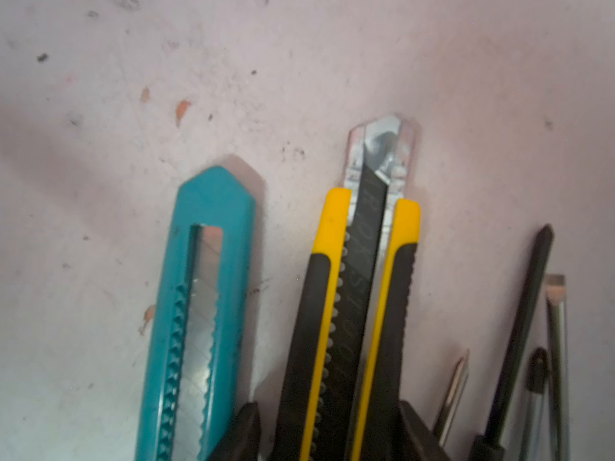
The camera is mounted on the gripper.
How big is the sideways gap from the hand to the yellow-and-black utility knife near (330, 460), and which way? A rough figure will do.
Answer: Right by 3 mm
